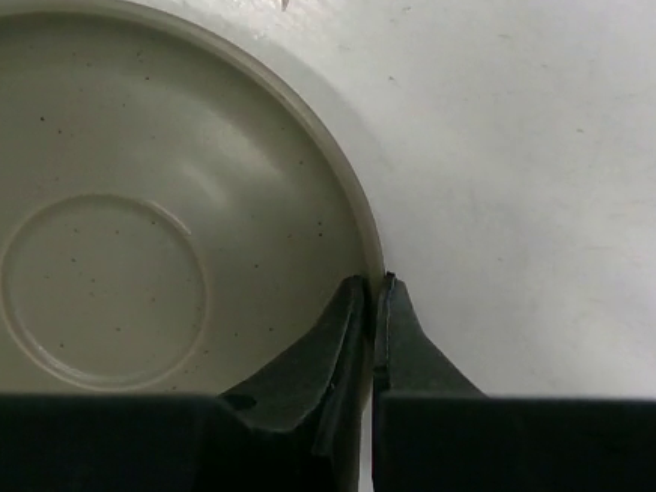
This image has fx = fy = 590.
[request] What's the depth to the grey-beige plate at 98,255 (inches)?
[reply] About 6.5 in.
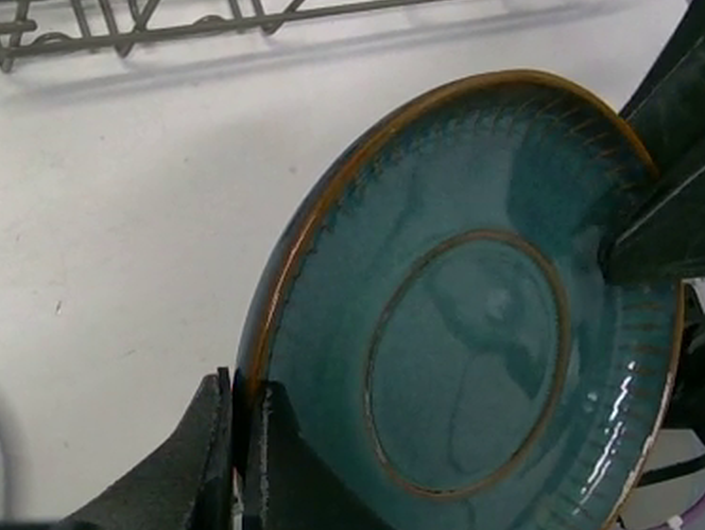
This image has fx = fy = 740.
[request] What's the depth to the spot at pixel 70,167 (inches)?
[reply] About 13.6 in.
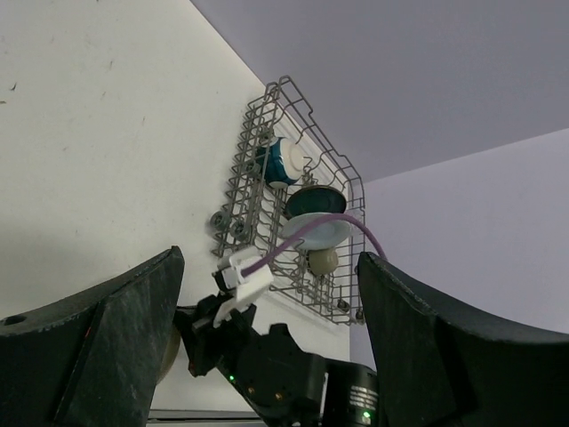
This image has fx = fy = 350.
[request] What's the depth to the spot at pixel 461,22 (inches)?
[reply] About 26.4 in.
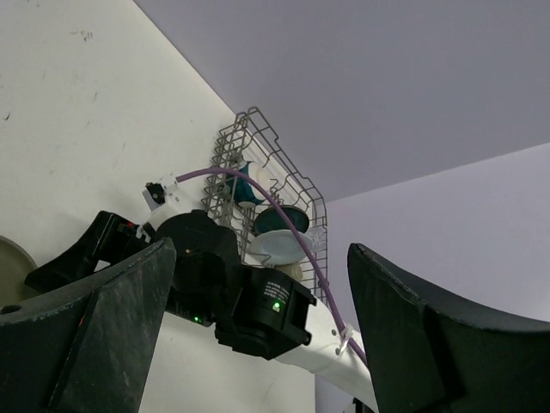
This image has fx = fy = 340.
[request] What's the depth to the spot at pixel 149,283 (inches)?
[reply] About 4.8 in.
